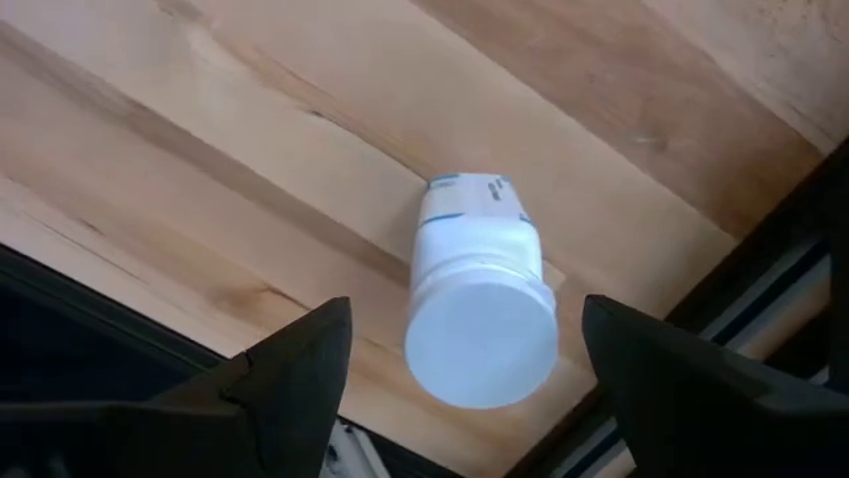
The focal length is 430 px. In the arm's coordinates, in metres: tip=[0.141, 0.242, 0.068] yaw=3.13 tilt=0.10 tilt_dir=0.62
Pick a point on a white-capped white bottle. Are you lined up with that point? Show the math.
White-capped white bottle: pixel (479, 312)
Going straight down, the gripper lands at: (473, 312)
Error right in the image ≈ 0.001 m
Error up in the image ≈ 0.004 m
Image right, in the arm's axes = (cos(yaw), sin(yaw)) = (cos(3.13), sin(3.13)) = (-1.000, 0.012)
Image up, in the arm's axes = (-sin(yaw), cos(yaw)) = (-0.012, -1.000)
Move = error right × image right + error up × image up = 0.001 × (-1.000, 0.012) + 0.004 × (-0.012, -1.000) = (-0.001, -0.004) m
New position = tip + move = (0.141, 0.242) + (-0.001, -0.004) = (0.140, 0.238) m
Length of the move = √((-0.001)² + (-0.004)²) = 0.004 m
Lined up (within 0.02 m)? 0.004 < 0.02, so yes
